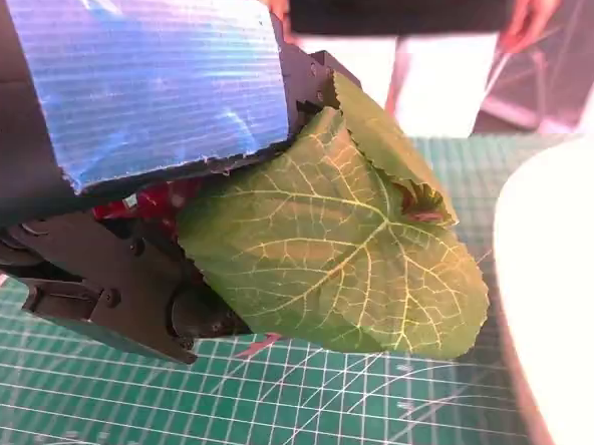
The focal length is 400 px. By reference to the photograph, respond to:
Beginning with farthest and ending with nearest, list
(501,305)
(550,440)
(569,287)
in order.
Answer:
(569,287) → (501,305) → (550,440)

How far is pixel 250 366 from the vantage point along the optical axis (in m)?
0.199

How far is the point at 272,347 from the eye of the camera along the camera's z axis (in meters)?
0.205

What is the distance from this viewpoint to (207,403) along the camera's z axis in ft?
0.610

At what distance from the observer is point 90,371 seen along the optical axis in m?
0.206

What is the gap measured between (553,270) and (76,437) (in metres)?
0.253

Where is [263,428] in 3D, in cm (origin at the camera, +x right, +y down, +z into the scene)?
(-1.5, 9.3, 17.4)

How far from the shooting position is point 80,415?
188 mm

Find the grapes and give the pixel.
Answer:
(156, 201)

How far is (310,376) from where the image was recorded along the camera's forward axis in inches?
7.52

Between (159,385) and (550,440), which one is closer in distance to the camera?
(550,440)

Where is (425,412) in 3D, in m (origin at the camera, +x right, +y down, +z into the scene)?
(0.057, 0.084, 0.172)

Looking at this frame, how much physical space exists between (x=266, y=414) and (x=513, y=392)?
4.42 inches

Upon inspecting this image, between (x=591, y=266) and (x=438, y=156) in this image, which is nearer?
(x=591, y=266)

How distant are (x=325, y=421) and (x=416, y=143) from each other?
247 mm

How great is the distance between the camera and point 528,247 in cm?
19.7

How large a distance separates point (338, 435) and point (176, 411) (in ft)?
0.255

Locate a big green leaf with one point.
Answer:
(341, 250)

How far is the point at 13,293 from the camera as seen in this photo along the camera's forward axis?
25.5 centimetres
